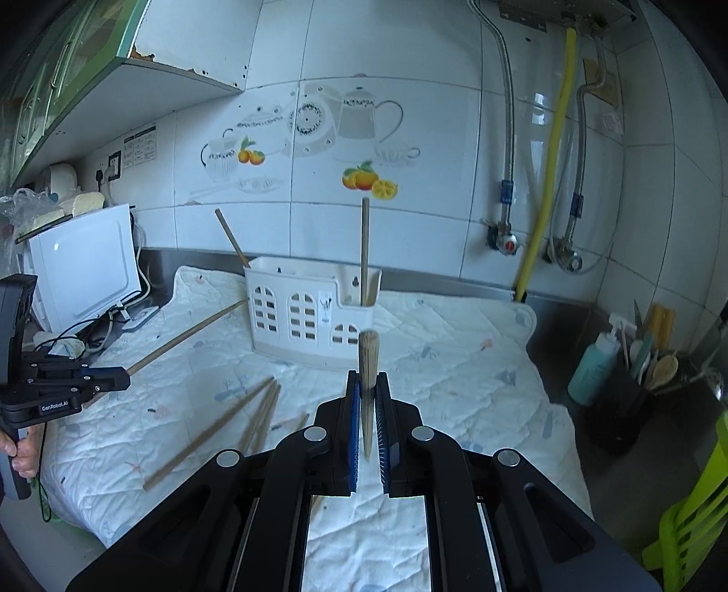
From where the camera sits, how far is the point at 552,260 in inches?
17.02

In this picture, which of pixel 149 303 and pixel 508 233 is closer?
pixel 508 233

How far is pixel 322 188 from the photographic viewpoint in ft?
1.566

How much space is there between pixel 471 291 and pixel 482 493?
460 mm

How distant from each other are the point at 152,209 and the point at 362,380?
76.9 cm

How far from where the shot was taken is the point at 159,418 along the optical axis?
27.1 centimetres

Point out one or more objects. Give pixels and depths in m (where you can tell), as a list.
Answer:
- white appliance [87,264]
- green rack [692,524]
- teal bottle [592,369]: 0.336 m
- tiled wall [527,170]: 0.389 m

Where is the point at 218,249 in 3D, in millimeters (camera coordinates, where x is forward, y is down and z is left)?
(569, -138, 330)

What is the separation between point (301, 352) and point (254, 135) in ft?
1.403

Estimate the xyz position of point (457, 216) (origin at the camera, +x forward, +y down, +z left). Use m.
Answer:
(0.456, -0.164, -0.166)

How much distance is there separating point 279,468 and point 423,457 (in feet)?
0.131

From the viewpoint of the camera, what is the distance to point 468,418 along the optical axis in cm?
33.3

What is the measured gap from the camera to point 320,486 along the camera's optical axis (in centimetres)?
6.5

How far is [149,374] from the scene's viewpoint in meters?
0.339

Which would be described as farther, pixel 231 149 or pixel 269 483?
pixel 231 149

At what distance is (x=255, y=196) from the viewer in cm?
50.3

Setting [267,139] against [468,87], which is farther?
[267,139]

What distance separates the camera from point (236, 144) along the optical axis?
0.459m
